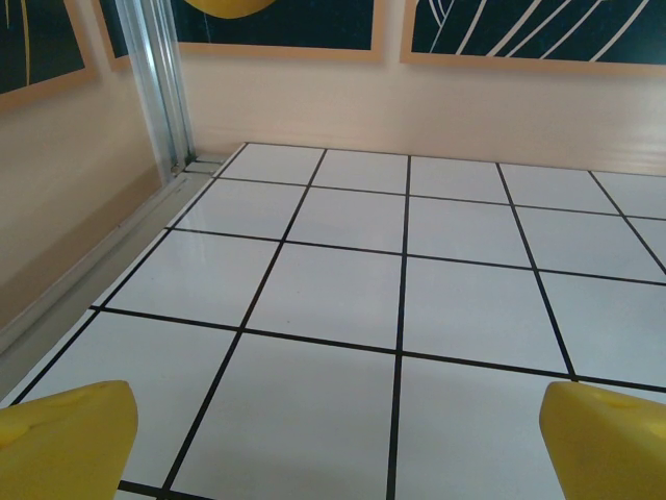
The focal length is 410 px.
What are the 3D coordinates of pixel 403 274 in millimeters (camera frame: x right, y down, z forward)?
(54, 16, 307)

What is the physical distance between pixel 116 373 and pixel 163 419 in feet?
0.152

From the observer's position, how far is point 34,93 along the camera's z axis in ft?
1.064

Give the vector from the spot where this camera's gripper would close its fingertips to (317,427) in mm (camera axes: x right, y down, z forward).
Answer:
(-8, 54, 114)

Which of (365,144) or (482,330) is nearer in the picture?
(482,330)

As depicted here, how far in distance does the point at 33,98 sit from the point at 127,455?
1.136 feet

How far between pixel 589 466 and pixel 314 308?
0.684ft

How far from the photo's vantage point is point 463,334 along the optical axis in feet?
0.851

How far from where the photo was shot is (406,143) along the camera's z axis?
47.8cm

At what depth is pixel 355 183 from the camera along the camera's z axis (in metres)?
0.426

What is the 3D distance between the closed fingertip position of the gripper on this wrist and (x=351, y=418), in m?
0.129

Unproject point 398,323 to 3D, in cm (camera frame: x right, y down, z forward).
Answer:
(4.3, 4.6, 26.7)

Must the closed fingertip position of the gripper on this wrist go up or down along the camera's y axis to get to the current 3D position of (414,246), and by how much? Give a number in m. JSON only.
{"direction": "up", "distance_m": 0.039}

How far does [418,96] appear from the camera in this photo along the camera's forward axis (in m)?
0.446

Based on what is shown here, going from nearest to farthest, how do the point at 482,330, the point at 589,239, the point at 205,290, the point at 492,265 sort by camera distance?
1. the point at 482,330
2. the point at 205,290
3. the point at 492,265
4. the point at 589,239

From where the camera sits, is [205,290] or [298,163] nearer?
[205,290]

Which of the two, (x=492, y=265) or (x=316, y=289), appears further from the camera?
(x=492, y=265)

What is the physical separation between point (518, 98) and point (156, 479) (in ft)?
1.487

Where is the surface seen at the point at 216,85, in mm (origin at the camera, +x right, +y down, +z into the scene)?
(-133, -194, 478)

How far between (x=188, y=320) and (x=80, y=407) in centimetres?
19.6

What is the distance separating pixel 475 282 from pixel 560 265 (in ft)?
0.252

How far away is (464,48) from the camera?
1.350 feet

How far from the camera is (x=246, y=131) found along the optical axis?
1.660 ft

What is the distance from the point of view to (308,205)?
389mm

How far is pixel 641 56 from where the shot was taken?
1.276 ft

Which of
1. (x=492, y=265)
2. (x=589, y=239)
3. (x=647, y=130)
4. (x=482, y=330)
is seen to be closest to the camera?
(x=482, y=330)

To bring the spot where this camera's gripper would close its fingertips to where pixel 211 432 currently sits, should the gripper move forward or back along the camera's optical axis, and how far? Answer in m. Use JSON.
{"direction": "forward", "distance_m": 0.111}
